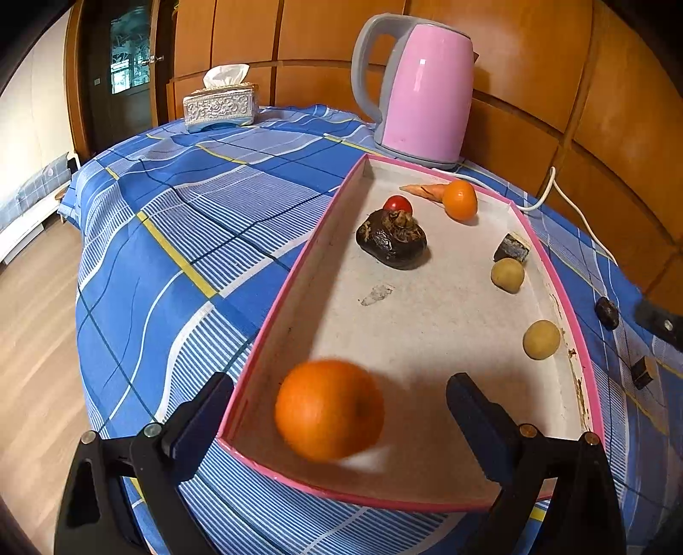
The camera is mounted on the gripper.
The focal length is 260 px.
What's the depth of the spot at pixel 176,413 in this frame? Roughly is fine. Approximately 69 millimetres
Can you tell me which is farther away, the spot at pixel 237,397 or the spot at pixel 153,203? The spot at pixel 153,203
So how far away from us is the spot at pixel 522,208 in this picture? Roughly is fine. Approximately 313 millimetres
Report the depth value at the spot at pixel 118,341. Roughly is fine. Approximately 158 millimetres
